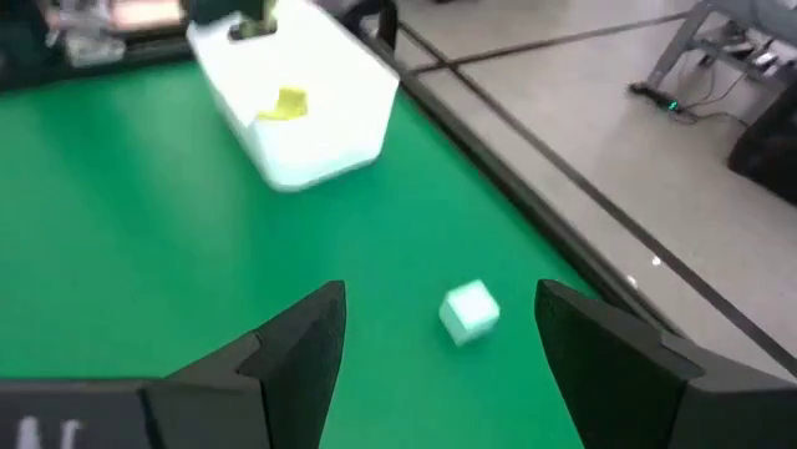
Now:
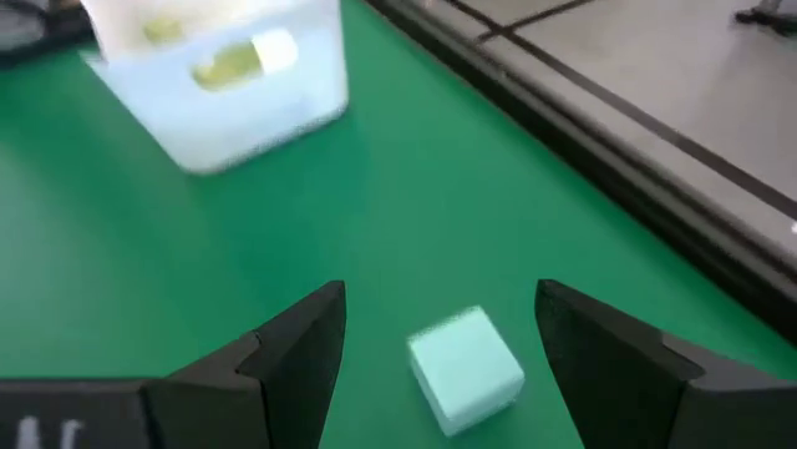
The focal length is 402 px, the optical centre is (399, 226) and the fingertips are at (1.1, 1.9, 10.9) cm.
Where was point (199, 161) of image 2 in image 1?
[291, 184]
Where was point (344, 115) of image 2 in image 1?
[376, 157]
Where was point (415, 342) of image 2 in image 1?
[449, 293]
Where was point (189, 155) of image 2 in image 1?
[286, 179]
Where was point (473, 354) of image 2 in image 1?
[476, 301]
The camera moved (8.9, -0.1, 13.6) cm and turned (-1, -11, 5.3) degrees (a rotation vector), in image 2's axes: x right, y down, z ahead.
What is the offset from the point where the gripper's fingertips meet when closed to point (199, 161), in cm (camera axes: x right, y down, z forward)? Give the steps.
In image 1: (291, 184)
Lens distortion: small
Corrected for the turn = (291, 184) rotated by (1, 11, -5.3) degrees = (367, 185)
Parallax in x = 367 − 199 = 168 px
Pixels from centre = 367 − 399 = -32 px
Depth = (focal length × move right − pixels from centre × move ahead) ÷ parallax = (402 × 8.9 − (-32) × 13.6) ÷ 168 = (3577.8 − (-435.2)) ÷ 168 = 4013 ÷ 168 = 23.9 cm
Right of the camera = (x − centre x) × depth ÷ focal length = (199 − 399) × 23.9 ÷ 402 = -11.9 cm
Down from the camera = (y − centre y) × depth ÷ focal length = (161 − 226) × 23.9 ÷ 402 = -3.9 cm
Offset = (right, down, depth) − fingertips = (-11.9, -3.9, 23.9) − (1.1, 1.9, 10.9) = (-13.0, -5.8, 13.0) cm
Is that point where the fingertips would close? no
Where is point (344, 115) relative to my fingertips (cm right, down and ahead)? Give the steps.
In image 1: (376, 157)
Lens distortion: small
Corrected for the turn = (376, 157) rotated by (1, 11, -5.3) degrees = (447, 148)
Parallax in x = 447 − 344 = 103 px
Pixels from centre = 447 − 399 = 48 px
Depth = (focal length × move right − pixels from centre × move ahead) ÷ parallax = (402 × 8.9 − 48 × 13.6) ÷ 103 = (3577.8 − 652.8) ÷ 103 = 2925 ÷ 103 = 28.4 cm
Right of the camera = (x − centre x) × depth ÷ focal length = (344 − 399) × 28.4 ÷ 402 = -3.9 cm
Down from the camera = (y − centre y) × depth ÷ focal length = (115 − 226) × 28.4 ÷ 402 = -7.8 cm
Offset = (right, down, depth) − fingertips = (-3.9, -7.8, 28.4) − (1.1, 1.9, 10.9) = (-5.0, -9.7, 17.5) cm
Is that point where the fingertips would close? no
